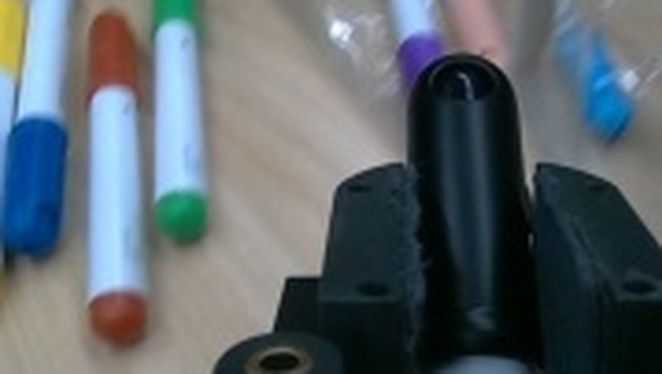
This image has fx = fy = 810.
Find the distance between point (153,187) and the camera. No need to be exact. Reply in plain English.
About 26 centimeters.

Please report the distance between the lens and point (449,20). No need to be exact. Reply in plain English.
It's 30 centimeters away.

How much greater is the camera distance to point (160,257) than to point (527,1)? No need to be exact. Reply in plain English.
9 centimeters more distance.

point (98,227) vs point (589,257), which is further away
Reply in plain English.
The more distant is point (98,227).

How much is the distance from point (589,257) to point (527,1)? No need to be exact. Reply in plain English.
About 8 centimeters, straight-line.

